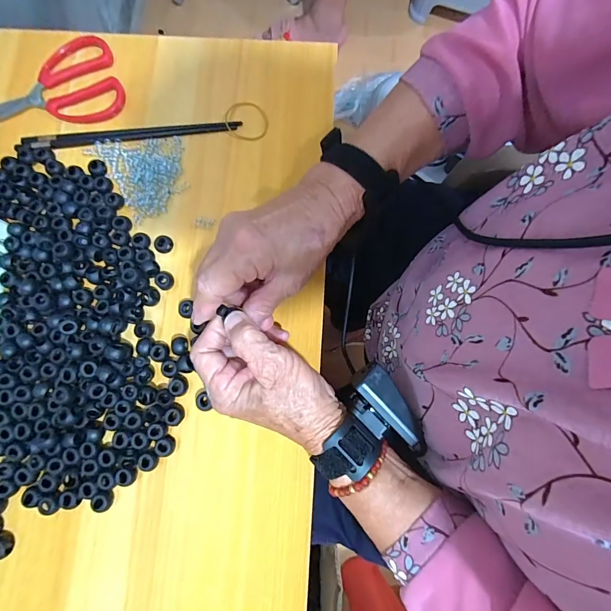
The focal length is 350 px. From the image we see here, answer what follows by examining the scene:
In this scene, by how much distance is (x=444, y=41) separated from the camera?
0.256 metres

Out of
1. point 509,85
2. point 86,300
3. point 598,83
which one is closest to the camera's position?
point 598,83

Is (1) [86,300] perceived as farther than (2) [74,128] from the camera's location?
No

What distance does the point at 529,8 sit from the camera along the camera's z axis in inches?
9.40

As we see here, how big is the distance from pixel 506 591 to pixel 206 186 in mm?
407

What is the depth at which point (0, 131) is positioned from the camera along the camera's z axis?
388 millimetres

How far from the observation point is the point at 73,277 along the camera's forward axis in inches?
13.36

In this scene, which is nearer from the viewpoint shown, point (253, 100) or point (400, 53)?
point (253, 100)

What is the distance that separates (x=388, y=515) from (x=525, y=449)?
106 mm

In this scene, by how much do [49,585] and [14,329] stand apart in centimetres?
22.9

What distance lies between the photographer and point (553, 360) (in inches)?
7.57

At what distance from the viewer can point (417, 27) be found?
1.045m

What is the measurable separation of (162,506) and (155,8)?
1392 mm

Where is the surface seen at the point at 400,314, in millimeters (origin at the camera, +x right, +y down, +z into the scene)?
(98, 9, 360)

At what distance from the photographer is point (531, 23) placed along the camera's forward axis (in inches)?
9.32

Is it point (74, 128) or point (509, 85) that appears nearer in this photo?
point (509, 85)

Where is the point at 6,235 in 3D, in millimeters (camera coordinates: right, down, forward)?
(-301, -71, 351)

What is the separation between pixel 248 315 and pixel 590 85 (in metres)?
0.272

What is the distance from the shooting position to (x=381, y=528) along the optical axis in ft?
0.799

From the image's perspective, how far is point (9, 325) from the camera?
33.2 cm

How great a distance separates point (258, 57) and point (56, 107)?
0.763ft

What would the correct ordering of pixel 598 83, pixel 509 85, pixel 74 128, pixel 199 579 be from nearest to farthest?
1. pixel 598 83
2. pixel 509 85
3. pixel 199 579
4. pixel 74 128

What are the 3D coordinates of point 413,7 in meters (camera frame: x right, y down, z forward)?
(0.312, -0.863, 1.008)
